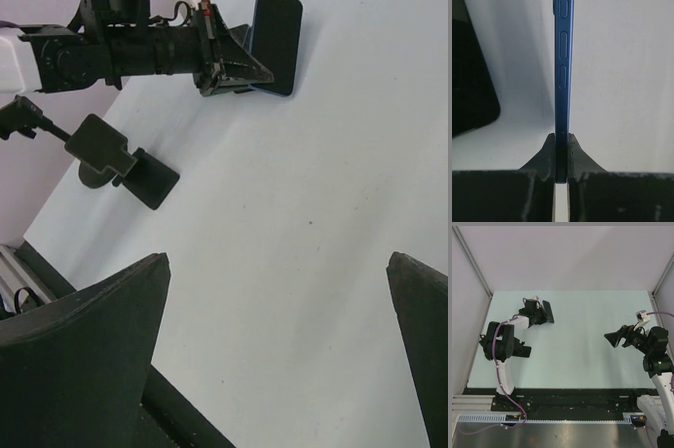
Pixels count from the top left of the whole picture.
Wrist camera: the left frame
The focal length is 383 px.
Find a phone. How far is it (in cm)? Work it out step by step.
Pixel: (278, 34)
Opposite edges: (248, 38), (298, 44)
Apparent span = √((298 - 248)² + (44 - 38)²) = 50 px
Physical span ≈ 7.4 cm
Distance = focal length × physical span / apparent span = 383 × 7.4 / 50 = 56.7 cm
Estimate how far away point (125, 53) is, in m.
0.44
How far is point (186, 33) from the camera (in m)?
0.47
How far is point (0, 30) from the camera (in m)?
0.38
